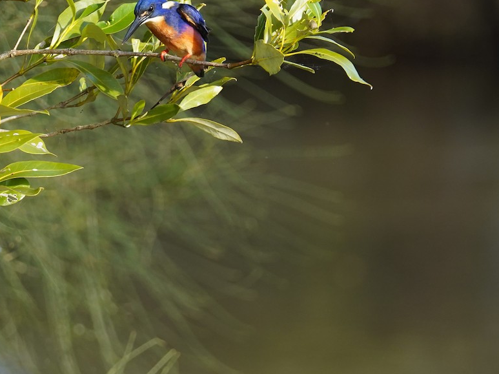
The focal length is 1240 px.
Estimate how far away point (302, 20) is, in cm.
126.3
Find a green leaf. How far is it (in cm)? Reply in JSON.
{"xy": [33, 170], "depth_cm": 129.2}
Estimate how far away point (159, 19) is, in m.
1.420
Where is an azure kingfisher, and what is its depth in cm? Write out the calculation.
Location: (173, 28)
Endpoints: (138, 0), (204, 53)
Size in pixels = √((204 - 138)² + (53 - 0)²) = 85 px
Actual size ≈ 9.7 cm
Depth = focal length × actual size / size in pixels = 1240 × 9.7 / 85 = 141.5 cm
